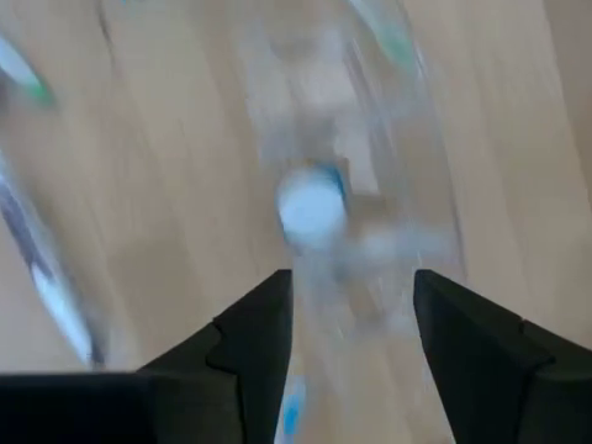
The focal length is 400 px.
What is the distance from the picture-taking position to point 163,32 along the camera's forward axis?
228 mm

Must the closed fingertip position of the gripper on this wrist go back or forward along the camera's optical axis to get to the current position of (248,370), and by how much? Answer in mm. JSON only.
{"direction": "back", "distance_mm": 46}

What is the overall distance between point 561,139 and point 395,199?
0.103m

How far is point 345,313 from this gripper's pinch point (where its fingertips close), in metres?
0.139

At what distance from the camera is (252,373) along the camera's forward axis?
0.065m

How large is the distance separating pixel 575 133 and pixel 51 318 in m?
0.331

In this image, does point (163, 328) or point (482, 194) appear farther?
point (163, 328)

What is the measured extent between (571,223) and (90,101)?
290mm

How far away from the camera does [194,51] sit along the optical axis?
0.749 feet

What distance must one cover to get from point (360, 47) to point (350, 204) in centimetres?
8.9

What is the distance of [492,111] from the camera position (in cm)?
22.2

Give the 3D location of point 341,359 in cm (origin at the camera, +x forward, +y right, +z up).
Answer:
(24.5, 2.8, -8.4)

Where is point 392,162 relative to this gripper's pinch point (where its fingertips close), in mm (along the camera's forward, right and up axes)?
(121, 39, 52)

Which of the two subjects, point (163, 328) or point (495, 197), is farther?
point (163, 328)

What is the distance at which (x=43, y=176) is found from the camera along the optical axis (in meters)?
0.242

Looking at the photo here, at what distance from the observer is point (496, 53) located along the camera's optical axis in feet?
0.717

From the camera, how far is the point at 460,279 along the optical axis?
9.26 inches

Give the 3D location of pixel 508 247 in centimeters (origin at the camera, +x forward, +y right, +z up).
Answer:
(23.1, 12.7, -1.5)

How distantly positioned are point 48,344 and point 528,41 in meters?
0.336

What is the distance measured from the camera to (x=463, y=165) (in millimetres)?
227

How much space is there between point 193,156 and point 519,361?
208 millimetres

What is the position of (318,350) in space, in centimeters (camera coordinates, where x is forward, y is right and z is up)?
(24.5, 1.4, -7.9)

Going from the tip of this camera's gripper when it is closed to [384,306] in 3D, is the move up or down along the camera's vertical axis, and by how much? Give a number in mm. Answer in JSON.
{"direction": "down", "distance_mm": 33}

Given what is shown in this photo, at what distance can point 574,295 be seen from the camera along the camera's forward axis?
0.233 m
